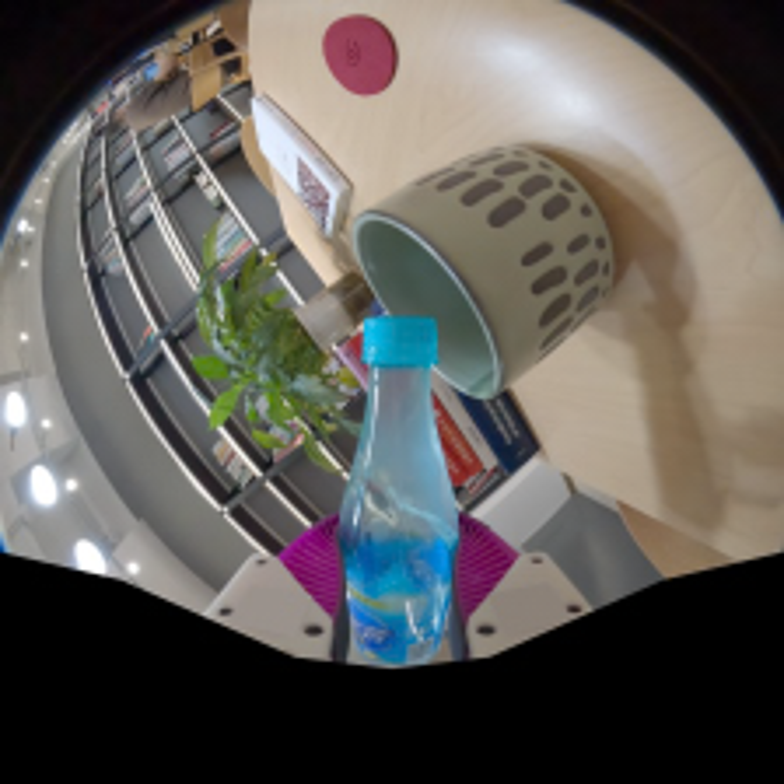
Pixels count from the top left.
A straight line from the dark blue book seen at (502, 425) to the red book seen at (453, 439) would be 5.8 cm long.
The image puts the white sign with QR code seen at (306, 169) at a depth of 29.4 cm.
